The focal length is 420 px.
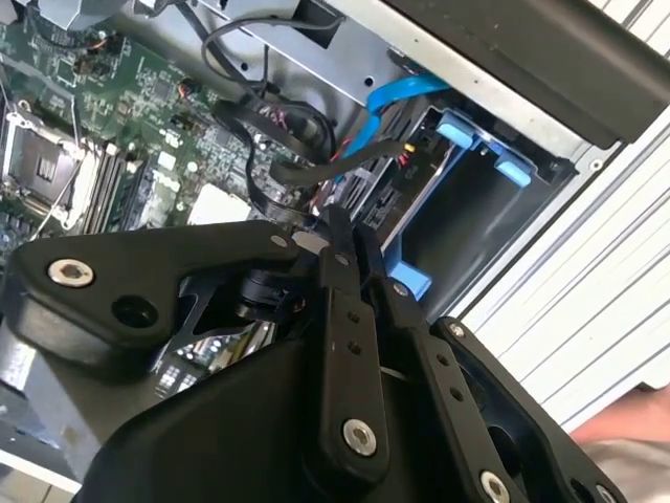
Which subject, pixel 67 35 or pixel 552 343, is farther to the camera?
pixel 552 343

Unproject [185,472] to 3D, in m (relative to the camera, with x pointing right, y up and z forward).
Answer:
(-0.020, -0.030, 0.056)

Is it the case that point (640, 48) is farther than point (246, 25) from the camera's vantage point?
No

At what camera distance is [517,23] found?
151 mm

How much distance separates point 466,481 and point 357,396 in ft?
0.070

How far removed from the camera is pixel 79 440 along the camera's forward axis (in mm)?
61

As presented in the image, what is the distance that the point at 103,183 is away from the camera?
357 millimetres

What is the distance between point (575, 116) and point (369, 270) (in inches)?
4.19

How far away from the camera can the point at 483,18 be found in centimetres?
15.1

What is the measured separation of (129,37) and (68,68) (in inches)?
2.38

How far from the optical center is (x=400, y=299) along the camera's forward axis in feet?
0.404

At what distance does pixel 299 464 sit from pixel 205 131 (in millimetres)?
320

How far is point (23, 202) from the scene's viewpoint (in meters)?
0.389

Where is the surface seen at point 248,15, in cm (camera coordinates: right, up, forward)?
(-4.7, 12.9, 22.6)

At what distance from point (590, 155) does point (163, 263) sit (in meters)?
0.169

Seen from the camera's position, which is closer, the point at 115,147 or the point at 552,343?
the point at 115,147

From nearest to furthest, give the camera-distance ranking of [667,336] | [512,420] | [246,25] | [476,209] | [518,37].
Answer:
[512,420] → [518,37] → [246,25] → [476,209] → [667,336]

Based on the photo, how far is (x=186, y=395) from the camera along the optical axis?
0.066 meters

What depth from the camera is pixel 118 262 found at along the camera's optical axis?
77 mm

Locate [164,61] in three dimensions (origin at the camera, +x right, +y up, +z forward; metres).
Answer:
(-0.131, 0.147, 0.320)

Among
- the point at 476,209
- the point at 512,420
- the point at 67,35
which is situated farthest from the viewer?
the point at 67,35

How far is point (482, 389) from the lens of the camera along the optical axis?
4.14 inches

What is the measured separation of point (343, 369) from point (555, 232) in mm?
337
